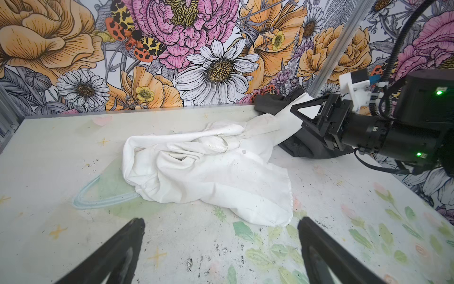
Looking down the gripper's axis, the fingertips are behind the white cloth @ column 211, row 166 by 270 mm.
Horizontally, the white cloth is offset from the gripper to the left.
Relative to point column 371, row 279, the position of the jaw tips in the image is higher.
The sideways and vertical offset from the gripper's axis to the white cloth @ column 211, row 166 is 21 mm to the left and 155 mm down.
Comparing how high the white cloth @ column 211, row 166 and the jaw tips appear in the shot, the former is higher.
